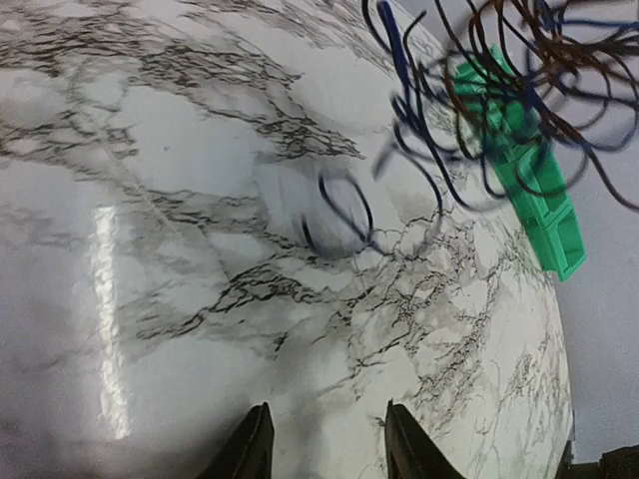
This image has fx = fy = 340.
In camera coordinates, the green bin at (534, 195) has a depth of 40.3 centimeters.
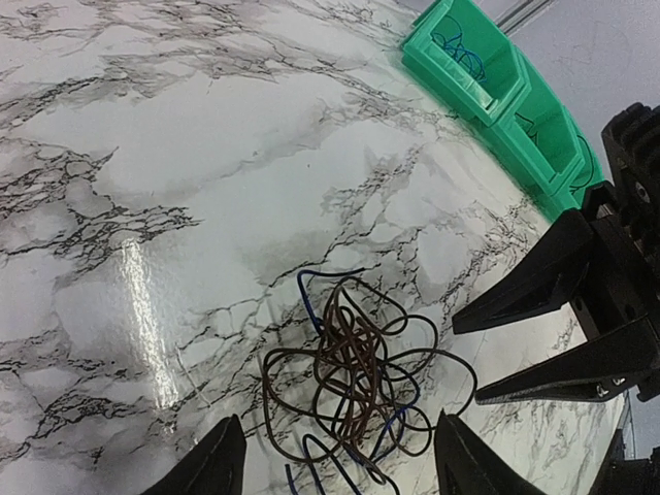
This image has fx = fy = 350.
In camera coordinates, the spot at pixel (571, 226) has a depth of 13.3 centimeters.
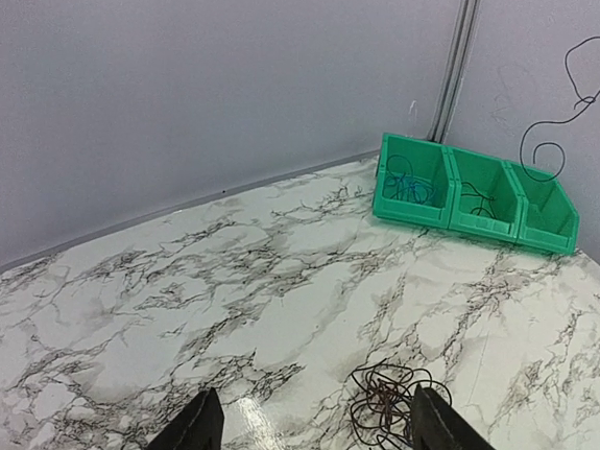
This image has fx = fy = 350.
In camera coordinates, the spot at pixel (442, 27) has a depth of 62.6 centimeters.
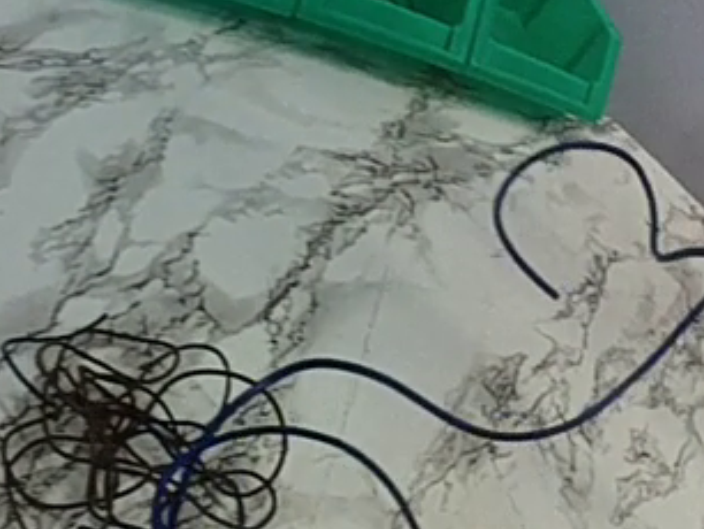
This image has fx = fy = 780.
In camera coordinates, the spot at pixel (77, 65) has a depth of 38.8 centimeters.
